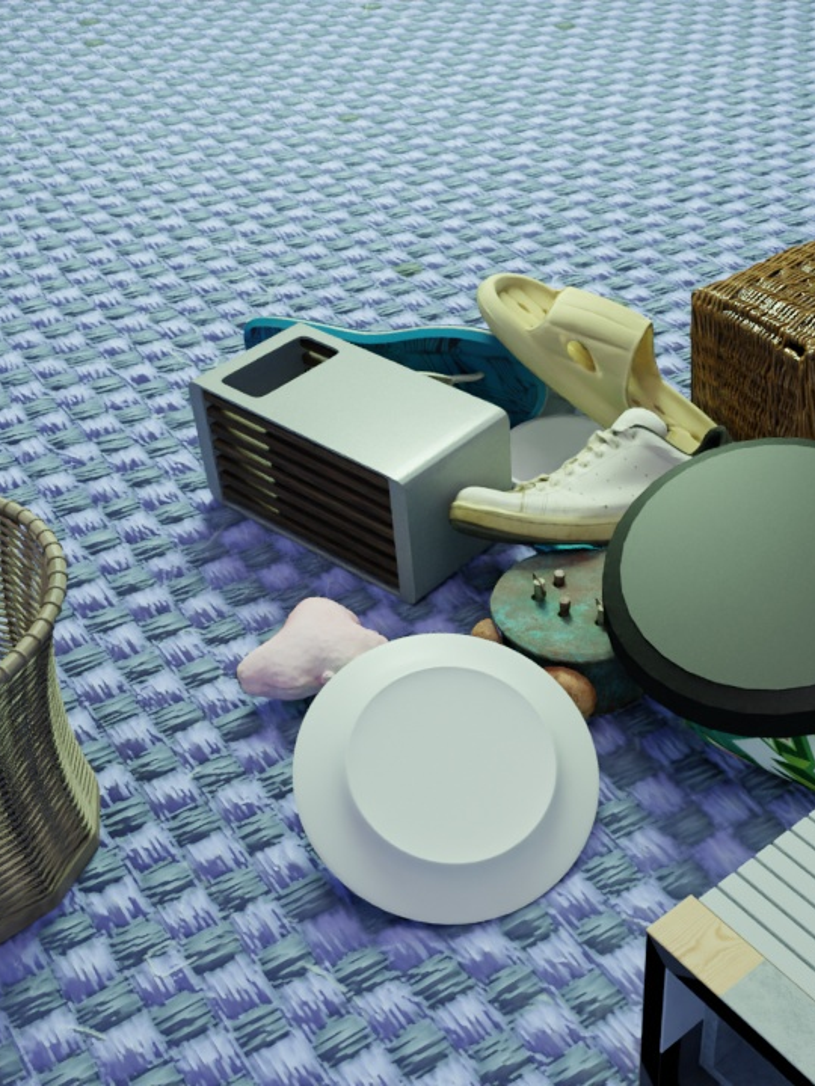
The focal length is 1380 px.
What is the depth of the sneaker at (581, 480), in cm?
103.6
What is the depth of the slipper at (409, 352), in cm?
118.0
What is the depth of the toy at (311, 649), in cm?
95.8
